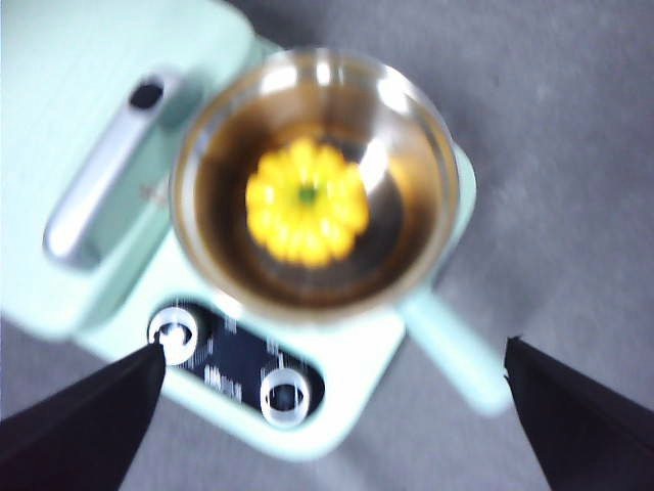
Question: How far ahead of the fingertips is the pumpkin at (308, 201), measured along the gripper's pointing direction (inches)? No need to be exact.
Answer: 7 inches

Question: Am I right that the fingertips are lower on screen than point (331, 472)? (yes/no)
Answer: no

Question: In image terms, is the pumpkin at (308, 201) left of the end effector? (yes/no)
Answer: yes

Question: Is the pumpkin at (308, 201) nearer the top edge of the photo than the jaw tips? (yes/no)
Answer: yes

